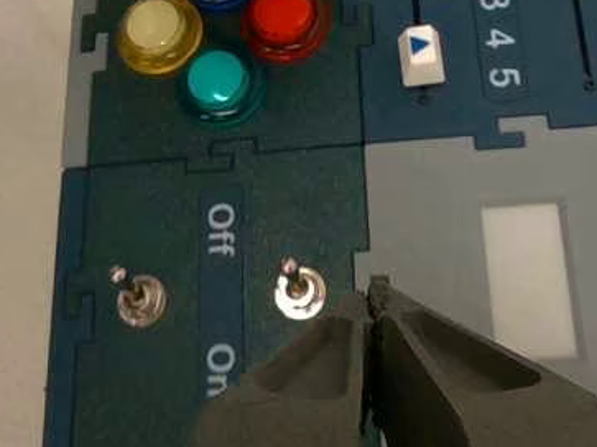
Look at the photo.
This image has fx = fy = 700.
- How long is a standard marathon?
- A standard marathon is about 42.2 kilometres long.
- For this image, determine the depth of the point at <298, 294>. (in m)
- About 0.227 m.
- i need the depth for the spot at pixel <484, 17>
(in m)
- About 0.238 m.
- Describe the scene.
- A control board made of interlocking dark green, blue and grey panels is seen from above, with a dark gripper reaching in at the bottom. It has colourful round push buttons at the top left, two metal toggle switches below them, and a white slider knob beside a number scale. A pale blank rectangle sits on the grey panel at the right.
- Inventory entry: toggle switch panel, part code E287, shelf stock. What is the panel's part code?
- E287
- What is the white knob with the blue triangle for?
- Sliding to choose a setting
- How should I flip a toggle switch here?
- Push the tip of its lever gently toward the label you want, without forcing it sideways.
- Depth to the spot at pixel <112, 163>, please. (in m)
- About 0.249 m.
